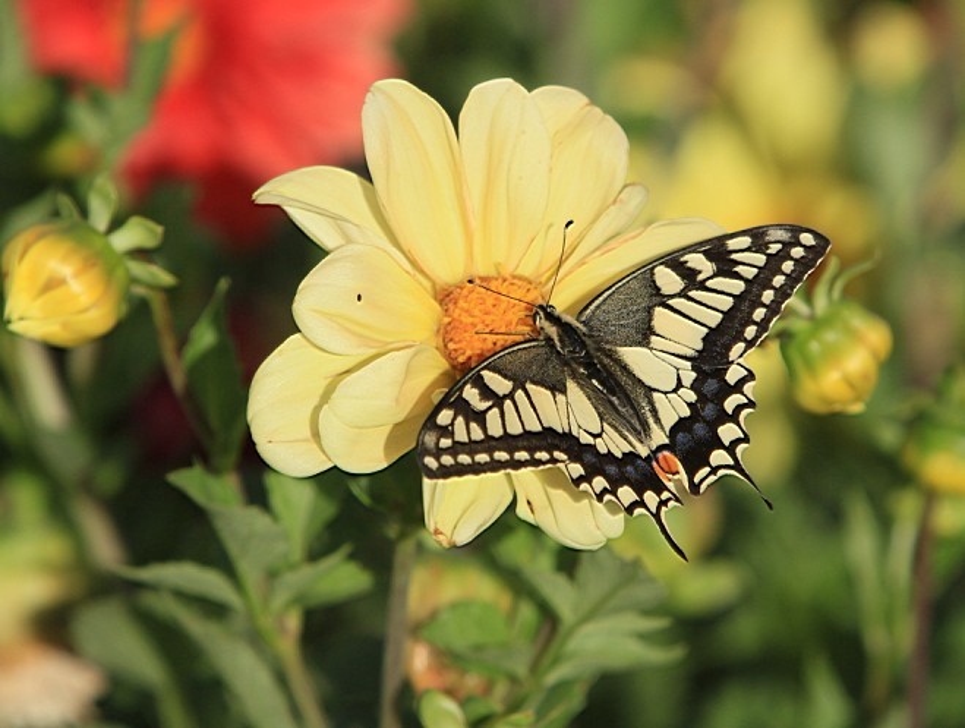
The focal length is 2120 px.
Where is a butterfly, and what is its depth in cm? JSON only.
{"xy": [631, 378], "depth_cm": 34.8}
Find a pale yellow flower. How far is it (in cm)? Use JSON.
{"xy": [425, 286], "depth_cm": 34.6}
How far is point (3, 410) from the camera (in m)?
0.43
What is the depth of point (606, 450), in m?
0.33
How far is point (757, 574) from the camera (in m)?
0.49
